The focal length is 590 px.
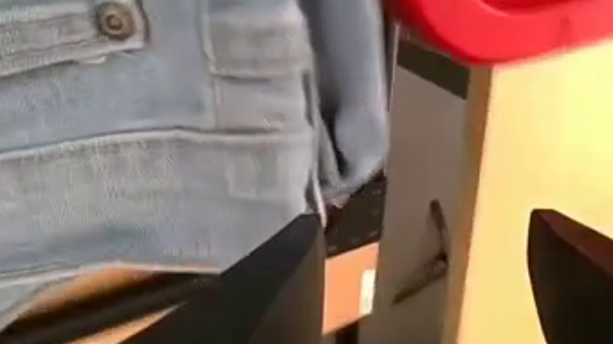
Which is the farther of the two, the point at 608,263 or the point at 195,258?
the point at 195,258

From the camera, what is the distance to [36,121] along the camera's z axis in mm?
184

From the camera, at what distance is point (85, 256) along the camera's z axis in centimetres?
20.0

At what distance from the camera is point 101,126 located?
18.7 centimetres

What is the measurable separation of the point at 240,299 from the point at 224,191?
0.396 feet

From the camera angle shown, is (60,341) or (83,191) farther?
(60,341)

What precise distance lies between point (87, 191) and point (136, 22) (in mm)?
57

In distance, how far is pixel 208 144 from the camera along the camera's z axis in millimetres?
187

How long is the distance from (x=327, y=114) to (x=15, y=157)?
96mm

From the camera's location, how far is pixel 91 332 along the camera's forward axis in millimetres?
405

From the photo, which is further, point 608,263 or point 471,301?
point 471,301

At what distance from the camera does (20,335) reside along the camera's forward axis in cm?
38.1

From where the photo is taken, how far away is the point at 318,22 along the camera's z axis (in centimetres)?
16.9

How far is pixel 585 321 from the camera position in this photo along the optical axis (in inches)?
3.19

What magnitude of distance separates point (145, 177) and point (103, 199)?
0.015 m

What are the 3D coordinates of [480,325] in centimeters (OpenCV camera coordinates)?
(19.8, 17.3, 65.2)

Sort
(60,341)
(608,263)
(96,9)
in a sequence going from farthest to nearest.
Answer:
(60,341), (96,9), (608,263)

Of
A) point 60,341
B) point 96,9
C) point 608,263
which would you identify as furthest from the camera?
point 60,341

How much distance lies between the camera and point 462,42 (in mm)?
181

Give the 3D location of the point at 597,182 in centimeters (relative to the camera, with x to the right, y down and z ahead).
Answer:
(34.1, 1.3, 65.5)

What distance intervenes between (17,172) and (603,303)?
0.171 m

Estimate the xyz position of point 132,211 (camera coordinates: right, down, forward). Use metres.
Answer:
(-0.055, 0.013, 0.196)

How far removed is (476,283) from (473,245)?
2.25 inches
